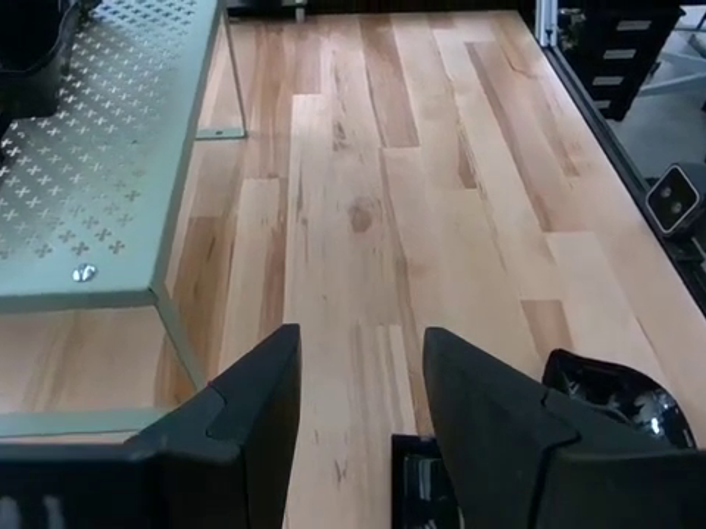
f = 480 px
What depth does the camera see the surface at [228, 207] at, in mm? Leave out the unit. 426
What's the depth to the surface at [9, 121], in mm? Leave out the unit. 232
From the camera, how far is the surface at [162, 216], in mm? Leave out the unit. 210
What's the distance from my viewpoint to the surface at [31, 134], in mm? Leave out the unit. 247
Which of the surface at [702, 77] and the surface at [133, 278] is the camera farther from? surface at [702, 77]
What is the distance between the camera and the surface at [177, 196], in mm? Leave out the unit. 225
